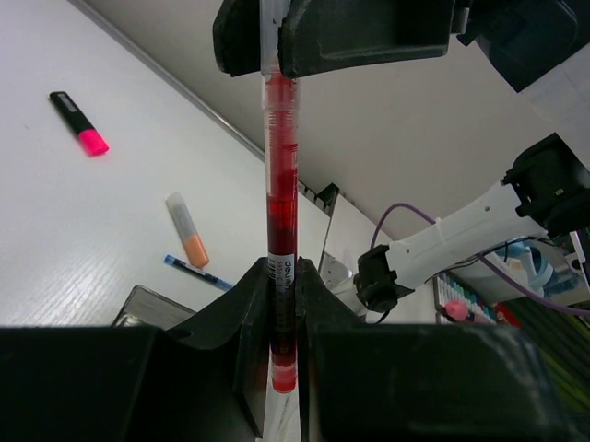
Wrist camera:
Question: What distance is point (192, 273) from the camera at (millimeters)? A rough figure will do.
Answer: 507mm or so.

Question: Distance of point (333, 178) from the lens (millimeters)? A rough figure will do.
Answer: Maybe 858mm.

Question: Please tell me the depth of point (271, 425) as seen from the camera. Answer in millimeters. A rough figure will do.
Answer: Approximately 467mm.

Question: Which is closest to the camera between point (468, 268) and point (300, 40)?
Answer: Point (300, 40) is nearer.

